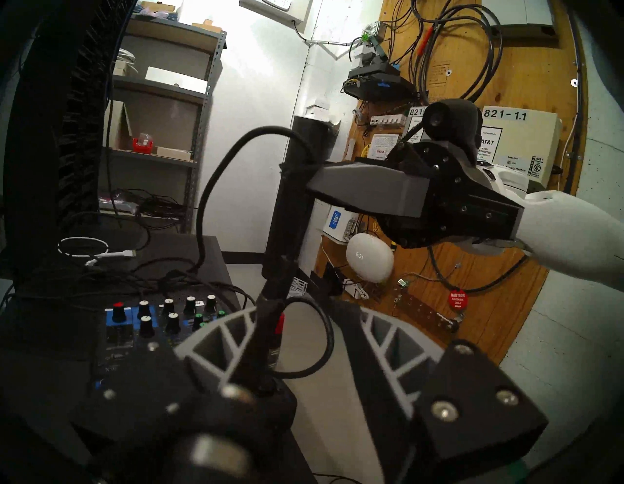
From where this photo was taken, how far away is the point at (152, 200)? 137.8 cm or so.
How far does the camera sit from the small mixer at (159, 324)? 23.4 cm, roughly.
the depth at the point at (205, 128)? Approximately 130.2 cm.
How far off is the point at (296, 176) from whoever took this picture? The camera is 11.4 cm from the point at (296, 176).
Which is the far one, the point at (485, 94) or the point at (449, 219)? The point at (485, 94) is the more distant one.
